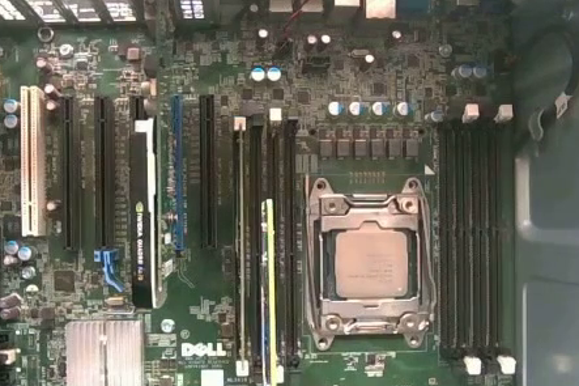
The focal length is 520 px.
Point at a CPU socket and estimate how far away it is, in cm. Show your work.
Location: (369, 284)
Edges: (369, 194), (369, 334)
Size in the image = 334 - 194 = 140 px
Physical size ~ 8.3 cm
Distance = focal length * physical size / size in the image = 520 * 8.3 / 140 = 30.8 cm
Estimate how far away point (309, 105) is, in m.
0.312
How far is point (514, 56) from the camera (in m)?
0.306
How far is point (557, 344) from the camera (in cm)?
28.0
